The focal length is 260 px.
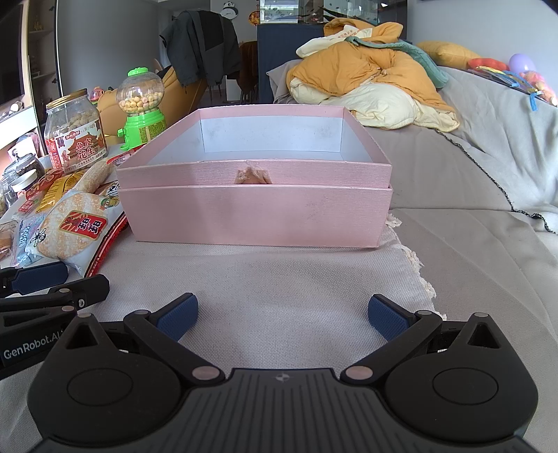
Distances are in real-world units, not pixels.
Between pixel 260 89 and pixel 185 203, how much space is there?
1.558 metres

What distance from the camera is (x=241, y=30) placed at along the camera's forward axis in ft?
12.287

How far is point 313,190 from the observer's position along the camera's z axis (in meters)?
0.159

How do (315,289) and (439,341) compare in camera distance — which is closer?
(439,341)

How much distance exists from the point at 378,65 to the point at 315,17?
2.553 feet

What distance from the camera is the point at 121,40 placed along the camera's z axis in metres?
2.508

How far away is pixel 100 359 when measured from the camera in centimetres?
5.1

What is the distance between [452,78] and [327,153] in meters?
0.904

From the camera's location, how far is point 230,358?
0.124 metres

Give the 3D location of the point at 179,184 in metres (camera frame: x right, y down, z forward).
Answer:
(-0.069, -0.035, 0.165)

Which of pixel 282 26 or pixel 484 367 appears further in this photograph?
pixel 282 26

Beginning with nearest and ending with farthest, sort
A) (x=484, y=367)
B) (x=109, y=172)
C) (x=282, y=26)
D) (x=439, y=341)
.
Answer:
1. (x=484, y=367)
2. (x=439, y=341)
3. (x=109, y=172)
4. (x=282, y=26)

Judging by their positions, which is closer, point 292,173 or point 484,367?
point 484,367

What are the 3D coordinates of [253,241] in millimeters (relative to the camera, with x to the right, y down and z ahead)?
(-21, 5, 189)

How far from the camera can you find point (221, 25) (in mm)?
1118

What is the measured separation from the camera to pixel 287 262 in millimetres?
181

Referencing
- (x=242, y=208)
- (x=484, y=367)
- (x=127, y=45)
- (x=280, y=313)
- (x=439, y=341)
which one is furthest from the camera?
(x=127, y=45)

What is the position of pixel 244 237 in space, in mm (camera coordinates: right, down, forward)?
(-27, 2, 188)

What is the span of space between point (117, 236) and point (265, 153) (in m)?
0.213

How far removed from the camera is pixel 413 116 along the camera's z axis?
70.1 centimetres

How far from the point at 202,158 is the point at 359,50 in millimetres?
956

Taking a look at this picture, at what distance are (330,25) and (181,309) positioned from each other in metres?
1.663

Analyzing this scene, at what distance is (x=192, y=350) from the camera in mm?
127
